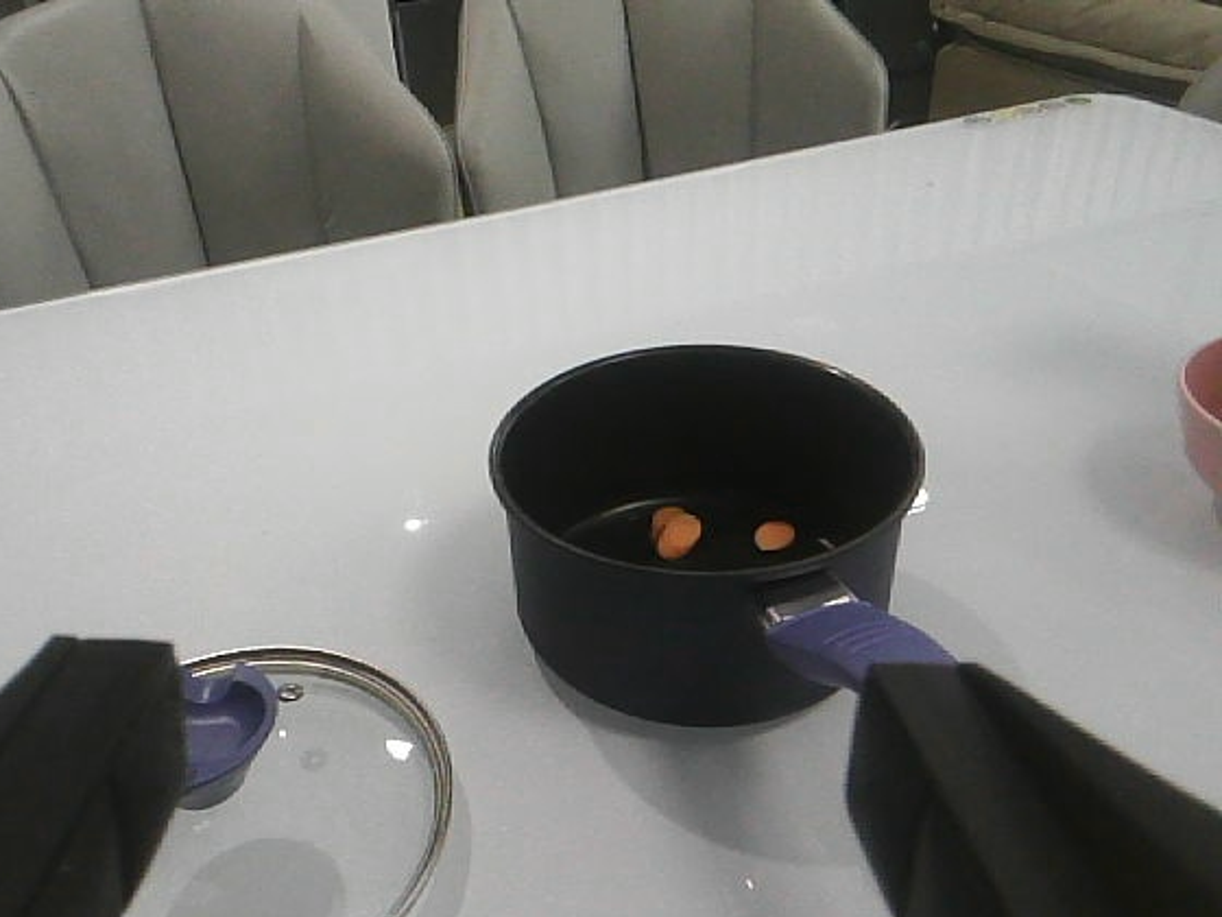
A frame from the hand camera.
The width of the pot is 5.8 inches.
The lid lies at roughly 15.0 inches from the camera.
The depth of the pot is 14.7 inches.
The Euclidean distance from the lid @ column 273, row 885 to the pot @ column 734, row 632 measures 7.3 inches.
